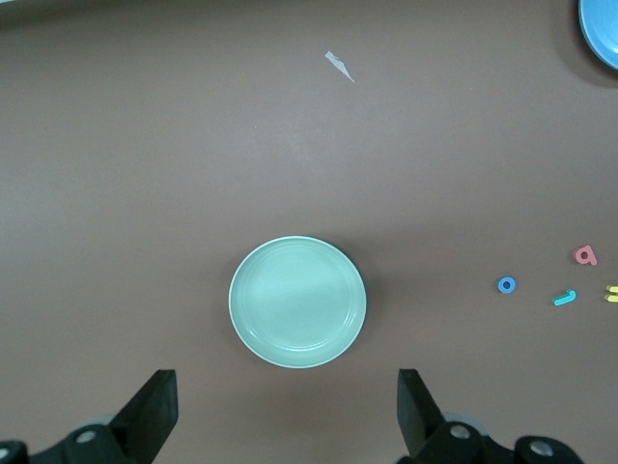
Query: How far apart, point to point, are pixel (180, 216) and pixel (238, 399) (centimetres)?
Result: Roughly 30.0 cm
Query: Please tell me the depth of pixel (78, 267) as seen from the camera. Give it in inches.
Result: Roughly 22.1 in
